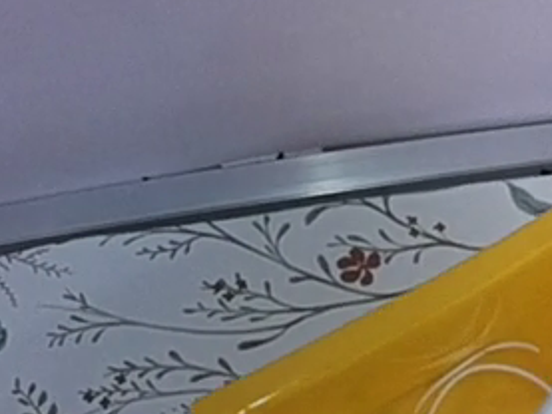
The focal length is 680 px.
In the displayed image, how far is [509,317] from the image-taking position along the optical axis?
0.180 meters

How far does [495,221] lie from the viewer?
258 millimetres

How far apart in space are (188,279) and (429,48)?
0.129 metres

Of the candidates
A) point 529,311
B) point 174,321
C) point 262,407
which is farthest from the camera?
point 174,321

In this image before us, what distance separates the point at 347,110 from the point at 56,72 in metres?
0.120

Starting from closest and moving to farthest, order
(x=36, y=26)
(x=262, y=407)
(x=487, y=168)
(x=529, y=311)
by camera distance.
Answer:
(x=262, y=407) → (x=529, y=311) → (x=36, y=26) → (x=487, y=168)

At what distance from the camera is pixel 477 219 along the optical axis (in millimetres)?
260

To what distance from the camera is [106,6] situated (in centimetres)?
21.9

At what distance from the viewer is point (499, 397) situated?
219 millimetres

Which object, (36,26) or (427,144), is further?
(427,144)

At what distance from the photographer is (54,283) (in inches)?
10.39

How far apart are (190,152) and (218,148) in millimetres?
12

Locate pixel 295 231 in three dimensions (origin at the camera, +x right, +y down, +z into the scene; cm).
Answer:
(0.8, 1.0, 26.5)

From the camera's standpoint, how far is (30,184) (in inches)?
11.80

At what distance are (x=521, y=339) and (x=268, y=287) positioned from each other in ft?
0.311

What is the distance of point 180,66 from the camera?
24.9cm

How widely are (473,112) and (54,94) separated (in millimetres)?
179

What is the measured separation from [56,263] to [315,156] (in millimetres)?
121

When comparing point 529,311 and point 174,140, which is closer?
point 529,311

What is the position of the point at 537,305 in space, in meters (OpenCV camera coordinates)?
(0.074, 0.028, 0.182)

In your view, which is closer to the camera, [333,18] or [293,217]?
[333,18]

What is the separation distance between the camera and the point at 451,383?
0.730 ft

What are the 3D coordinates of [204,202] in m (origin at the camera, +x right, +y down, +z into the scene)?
(-0.031, -0.002, 0.292)
